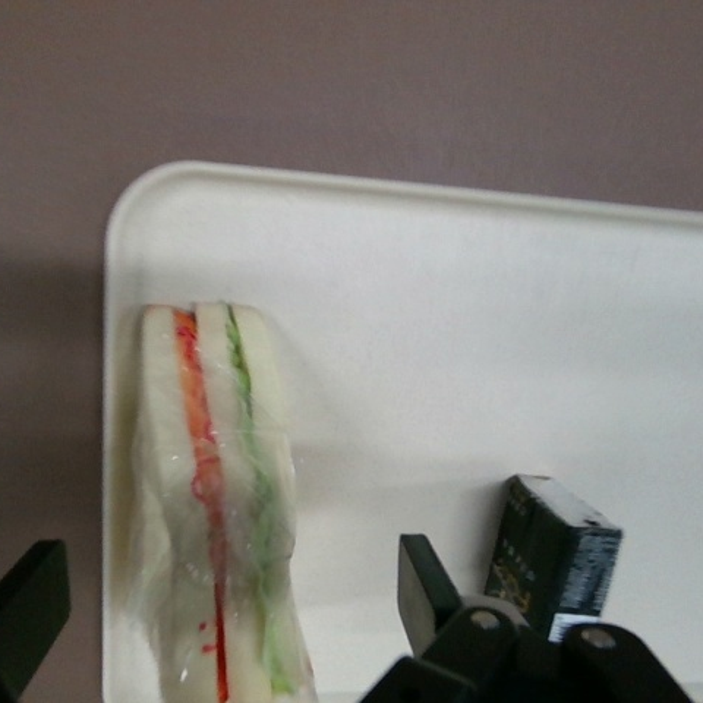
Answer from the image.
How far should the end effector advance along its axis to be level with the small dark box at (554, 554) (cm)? ~6.0 cm.
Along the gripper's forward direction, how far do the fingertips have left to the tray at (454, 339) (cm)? ~10.3 cm.
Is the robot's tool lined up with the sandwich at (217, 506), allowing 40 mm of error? Yep.
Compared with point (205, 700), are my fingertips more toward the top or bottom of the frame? Top.
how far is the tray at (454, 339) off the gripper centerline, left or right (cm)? 7.8 cm right.
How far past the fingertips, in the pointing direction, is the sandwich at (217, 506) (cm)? ~1.1 cm.
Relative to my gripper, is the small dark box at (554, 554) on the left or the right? Right.
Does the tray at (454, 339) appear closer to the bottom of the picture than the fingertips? Nope.
